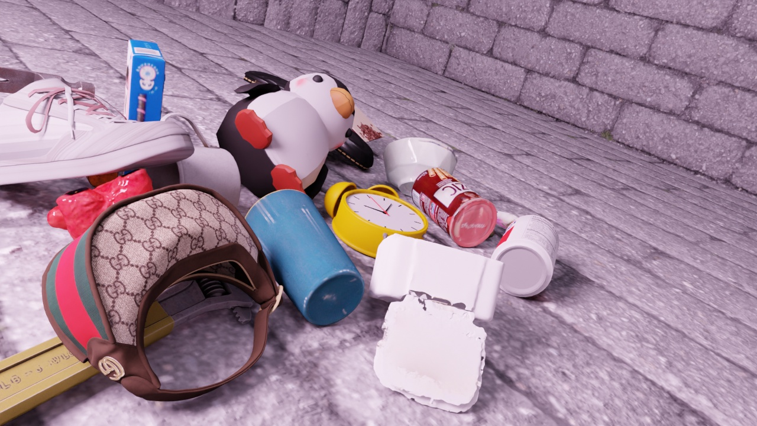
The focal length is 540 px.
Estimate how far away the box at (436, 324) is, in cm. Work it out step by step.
Opposite edges: (447, 246), (418, 403)
Physical size ≈ 13.6 cm
Size in pixels = √((447 - 418)² + (403 - 246)²) = 160 px
Distance from the camera = focal length · physical size / size in pixels = 540 · 13.6 / 160 = 45.9 cm
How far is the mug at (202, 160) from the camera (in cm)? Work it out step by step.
Opposite edges: (146, 169), (240, 189)
Physical size ≈ 9.8 cm
Size in pixels = √((240 - 146)² + (189 - 169)²) = 96 px
Distance from the camera = focal length · physical size / size in pixels = 540 · 9.8 / 96 = 55.1 cm
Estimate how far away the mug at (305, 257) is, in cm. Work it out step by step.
Opposite edges: (265, 195), (344, 317)
Physical size ≈ 13.2 cm
Size in pixels = √((344 - 265)² + (317 - 195)²) = 145 px
Distance from the camera = focal length · physical size / size in pixels = 540 · 13.2 / 145 = 49.2 cm
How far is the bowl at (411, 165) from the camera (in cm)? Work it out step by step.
Opposite edges: (383, 161), (457, 161)
Physical size ≈ 11.4 cm
Size in pixels = 457 - 383 = 74 px
Distance from the camera = focal length · physical size / size in pixels = 540 · 11.4 / 74 = 83.2 cm
